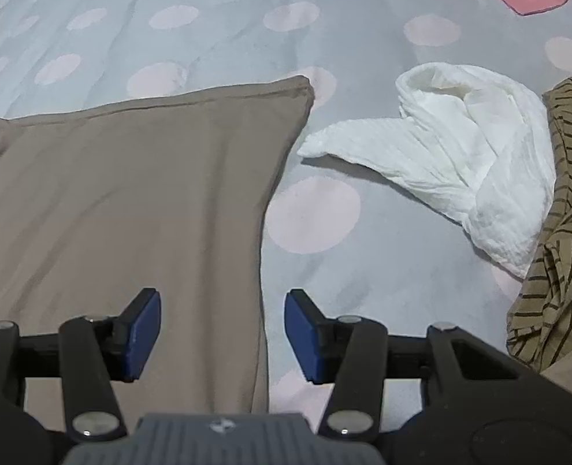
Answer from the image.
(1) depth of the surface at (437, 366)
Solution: 7.8 centimetres
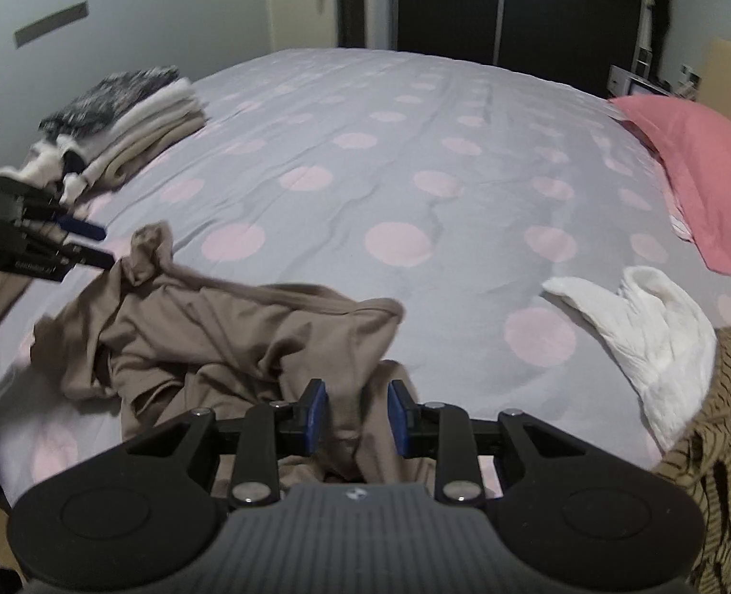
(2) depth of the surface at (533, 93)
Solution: 92.2 centimetres
